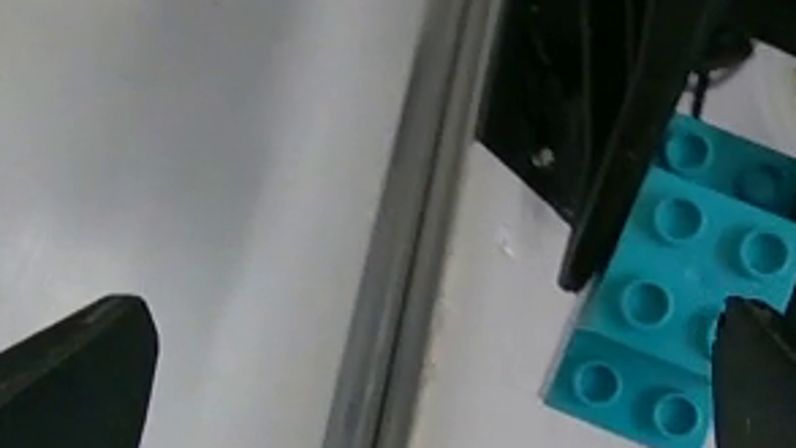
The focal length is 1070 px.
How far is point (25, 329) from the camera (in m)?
0.35
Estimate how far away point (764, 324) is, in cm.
13.2
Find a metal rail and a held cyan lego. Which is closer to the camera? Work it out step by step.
Metal rail: at (392, 365), depth ≈ 48.2 cm
Held cyan lego: at (683, 286), depth ≈ 18.9 cm
Comparison: 18.9 < 48.2
Closer to the camera: held cyan lego
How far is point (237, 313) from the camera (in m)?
0.42
